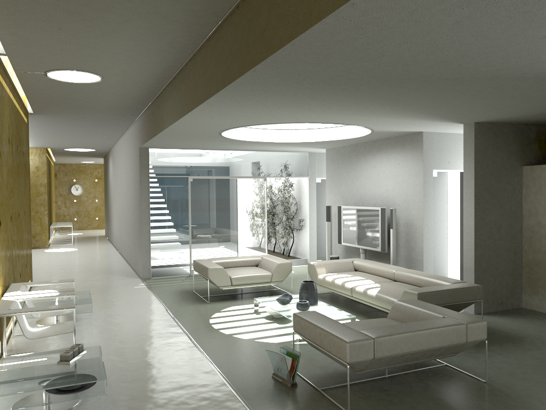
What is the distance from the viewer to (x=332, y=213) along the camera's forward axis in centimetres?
1023

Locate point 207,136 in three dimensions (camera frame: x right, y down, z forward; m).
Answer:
(-1.09, -1.15, 7.91)

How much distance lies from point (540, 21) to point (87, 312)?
5946 millimetres

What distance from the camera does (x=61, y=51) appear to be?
512 cm

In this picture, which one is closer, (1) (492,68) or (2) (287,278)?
(1) (492,68)

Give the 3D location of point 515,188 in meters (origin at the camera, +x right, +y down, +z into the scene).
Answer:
(3.56, -0.25, 6.94)

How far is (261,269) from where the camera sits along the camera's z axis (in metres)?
8.16

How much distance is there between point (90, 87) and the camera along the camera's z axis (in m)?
6.87

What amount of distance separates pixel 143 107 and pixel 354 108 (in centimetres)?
448

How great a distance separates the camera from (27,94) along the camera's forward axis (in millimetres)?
7263

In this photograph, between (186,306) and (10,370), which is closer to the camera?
(10,370)

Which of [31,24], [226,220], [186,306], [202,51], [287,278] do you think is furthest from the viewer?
[226,220]

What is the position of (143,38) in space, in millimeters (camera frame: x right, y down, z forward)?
(-1293, -1661, 4729)

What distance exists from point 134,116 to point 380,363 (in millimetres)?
7274

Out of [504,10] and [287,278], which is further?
[287,278]

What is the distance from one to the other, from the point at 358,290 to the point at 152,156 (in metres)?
5.37

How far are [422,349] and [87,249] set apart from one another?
13389 millimetres

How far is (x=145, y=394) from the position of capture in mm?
4126

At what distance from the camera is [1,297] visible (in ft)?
17.0

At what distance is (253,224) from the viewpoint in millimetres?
10669

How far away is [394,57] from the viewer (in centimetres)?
336

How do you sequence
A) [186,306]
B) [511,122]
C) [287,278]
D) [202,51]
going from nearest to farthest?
[202,51], [511,122], [186,306], [287,278]

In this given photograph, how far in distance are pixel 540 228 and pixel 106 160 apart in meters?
15.9
